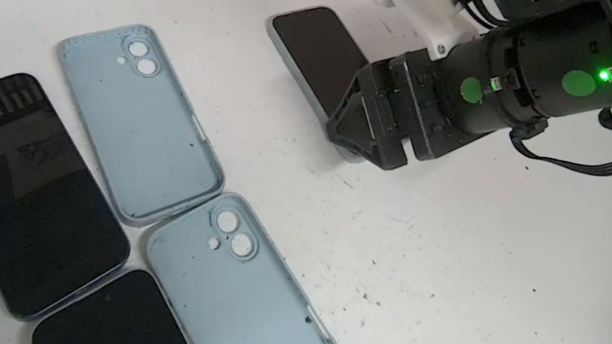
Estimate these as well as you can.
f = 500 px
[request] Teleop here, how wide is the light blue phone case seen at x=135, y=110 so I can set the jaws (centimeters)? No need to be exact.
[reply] 7 cm
